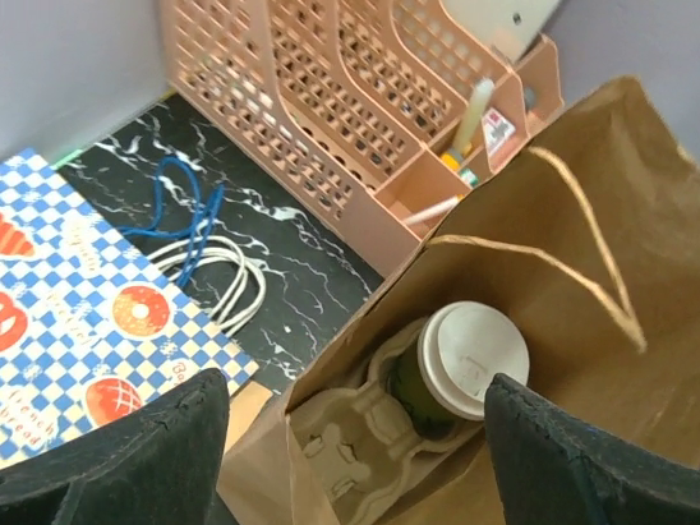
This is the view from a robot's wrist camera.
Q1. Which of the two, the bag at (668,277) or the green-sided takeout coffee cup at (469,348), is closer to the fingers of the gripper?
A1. The bag

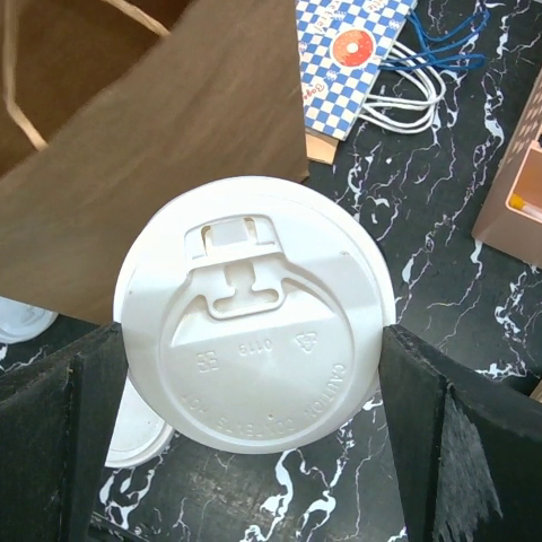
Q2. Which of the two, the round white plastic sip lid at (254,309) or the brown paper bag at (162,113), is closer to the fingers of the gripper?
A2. The round white plastic sip lid

